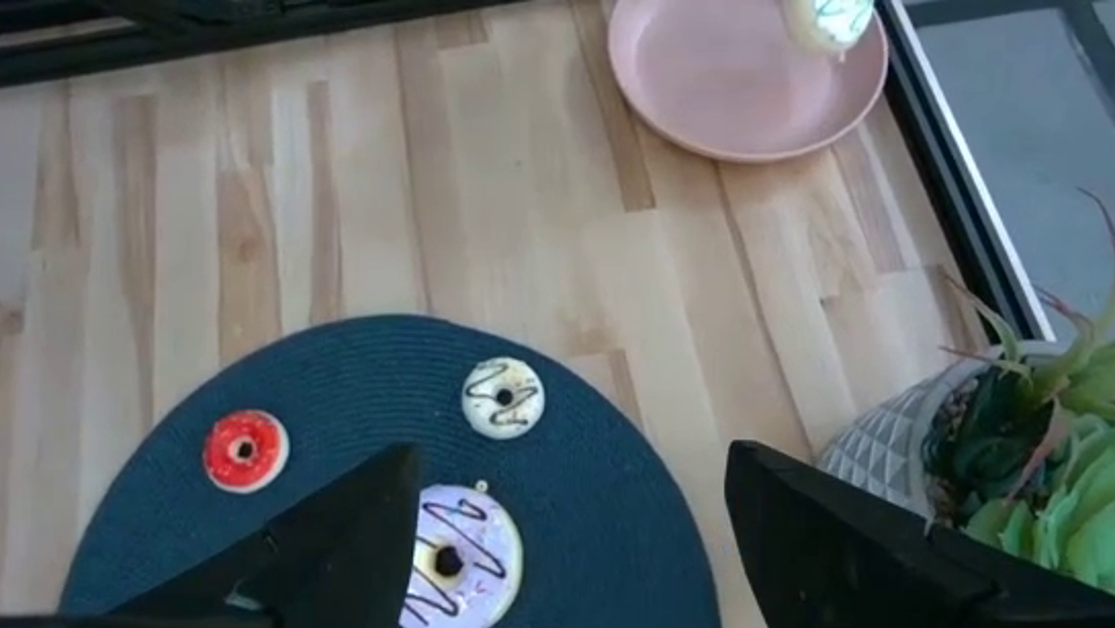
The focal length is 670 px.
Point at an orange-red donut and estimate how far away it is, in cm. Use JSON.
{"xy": [248, 446], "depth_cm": 39.9}
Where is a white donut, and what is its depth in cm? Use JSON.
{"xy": [502, 385], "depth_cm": 40.2}
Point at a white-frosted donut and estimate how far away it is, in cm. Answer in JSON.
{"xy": [467, 573], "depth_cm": 36.0}
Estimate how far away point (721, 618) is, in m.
0.370
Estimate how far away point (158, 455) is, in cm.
40.9
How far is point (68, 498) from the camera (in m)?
0.408
